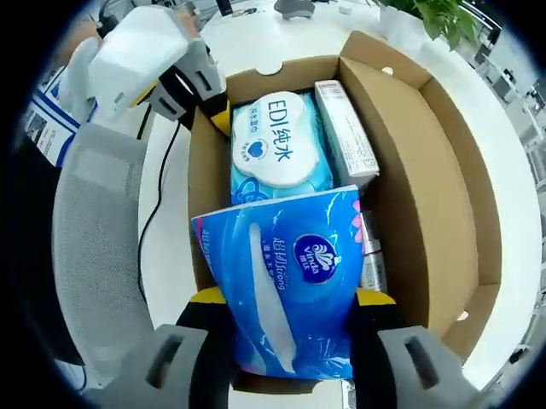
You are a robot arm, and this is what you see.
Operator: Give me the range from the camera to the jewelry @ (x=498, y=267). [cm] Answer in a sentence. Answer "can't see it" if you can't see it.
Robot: can't see it
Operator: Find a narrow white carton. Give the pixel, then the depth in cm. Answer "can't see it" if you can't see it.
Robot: (x=345, y=132), 13.6 cm
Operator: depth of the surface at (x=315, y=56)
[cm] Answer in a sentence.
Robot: The depth is 13.2 cm.
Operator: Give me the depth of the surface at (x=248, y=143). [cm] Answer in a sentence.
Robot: It's roughly 14.8 cm from the lens.
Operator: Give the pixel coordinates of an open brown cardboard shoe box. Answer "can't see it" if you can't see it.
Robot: (x=426, y=170)
